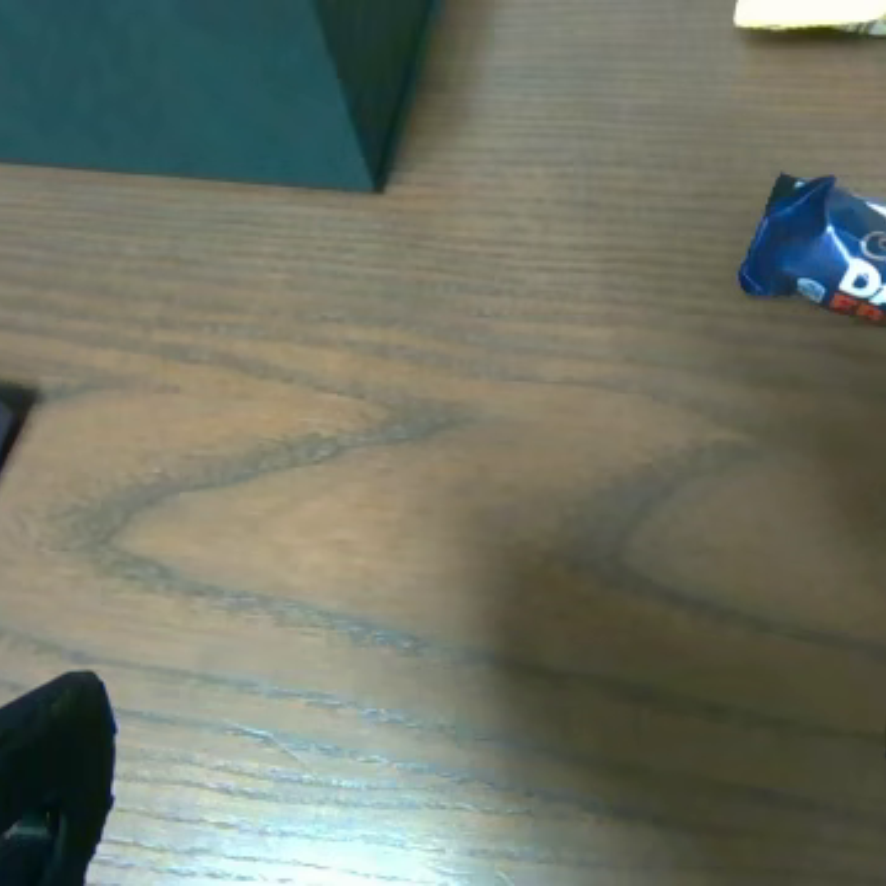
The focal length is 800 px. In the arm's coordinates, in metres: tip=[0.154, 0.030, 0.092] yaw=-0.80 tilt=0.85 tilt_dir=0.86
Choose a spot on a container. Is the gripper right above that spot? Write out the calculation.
Container: at (102, 87)
Where the gripper would land: (530, 765)
Offset right in the image ≈ -0.116 m
Offset up in the image ≈ 0.174 m
Image right, in the arm's axes = (cos(yaw), sin(yaw)) = (cos(-0.80), sin(-0.80)) = (0.697, -0.717)
Image up, in the arm's axes = (-sin(yaw), cos(yaw)) = (0.717, 0.697)
Move = offset right × image right + offset up × image up = -0.116 × (0.697, -0.717) + 0.174 × (0.717, 0.697) = (0.044, 0.204) m
Goal = tip + move = (0.154, 0.030) + (0.044, 0.204) = (0.198, 0.234) m
Length of the move = √(0.044² + 0.204²) = 0.209 m
Lined up (within 0.02 m)? 0.209 ≥ 0.02, so no
